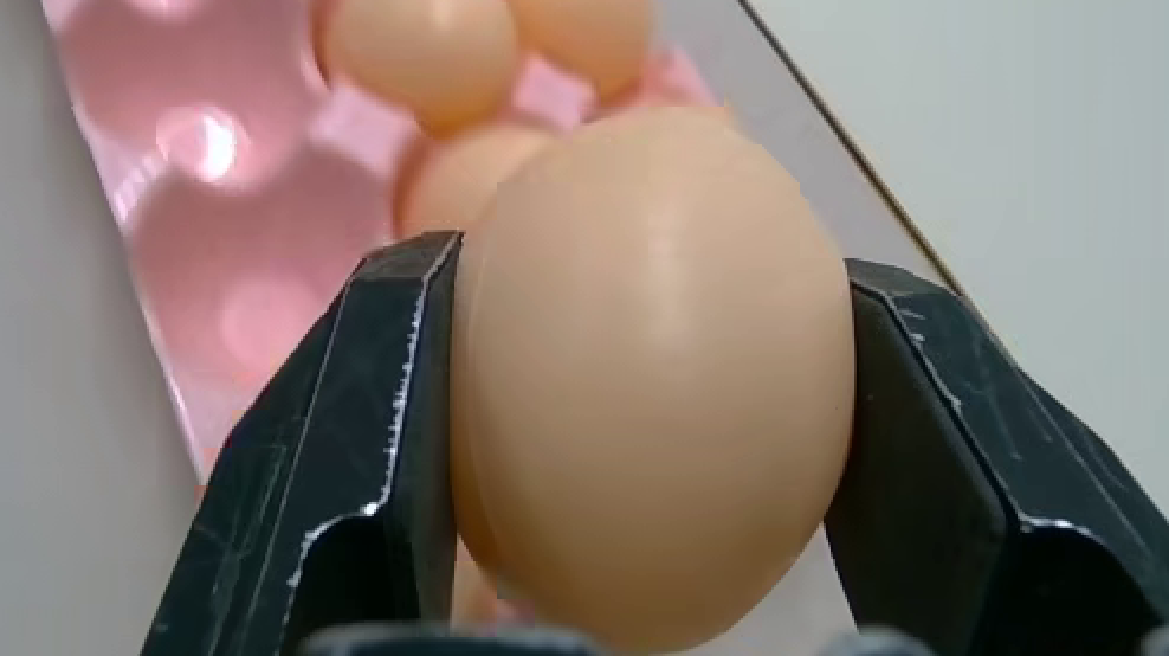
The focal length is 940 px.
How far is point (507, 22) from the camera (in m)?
0.197
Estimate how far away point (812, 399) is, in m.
0.078
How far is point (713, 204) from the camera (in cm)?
8.2
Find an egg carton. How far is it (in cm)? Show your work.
Pixel: (249, 171)
Edge pixels: (68, 94), (332, 3)
Span in the image = sqrt((332 - 68)^2 + (94 - 3)^2) = 279 px
True span: about 5.5 cm
Distance = focal length * true span / span in the image = 940 * 5.5 / 279 = 18.5 cm
